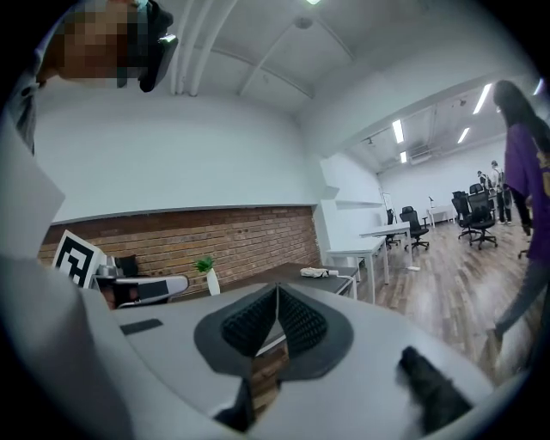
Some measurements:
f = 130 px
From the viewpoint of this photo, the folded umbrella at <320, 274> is 85 centimetres away.
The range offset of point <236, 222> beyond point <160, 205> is 48 centimetres.
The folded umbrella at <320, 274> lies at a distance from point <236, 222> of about 89 centimetres.
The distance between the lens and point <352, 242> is 178 centimetres.
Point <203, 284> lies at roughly 95 centimetres from the camera.
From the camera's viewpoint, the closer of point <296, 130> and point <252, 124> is point <252, 124>.
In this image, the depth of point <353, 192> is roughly 286 centimetres.
